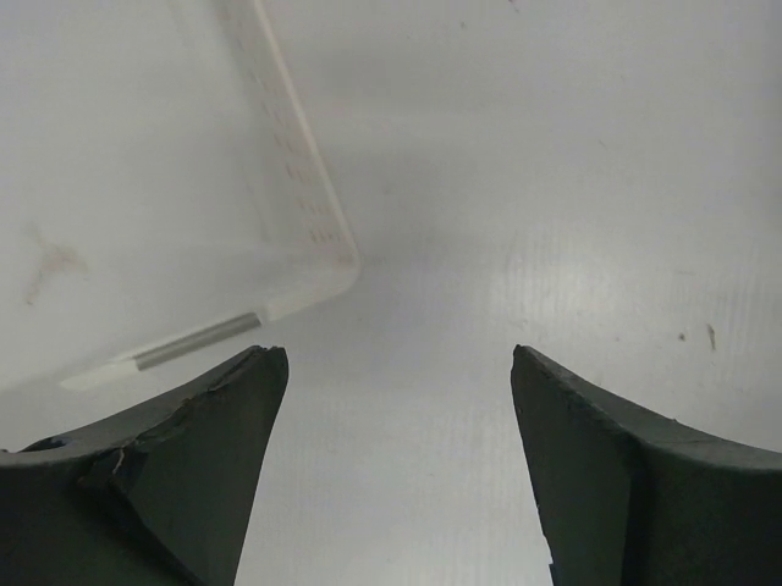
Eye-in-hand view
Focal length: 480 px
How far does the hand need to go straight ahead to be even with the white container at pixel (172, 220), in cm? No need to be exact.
13 cm
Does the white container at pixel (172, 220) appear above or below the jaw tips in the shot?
above
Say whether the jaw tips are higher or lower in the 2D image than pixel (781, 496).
higher
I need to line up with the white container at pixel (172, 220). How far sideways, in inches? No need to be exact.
5 in left
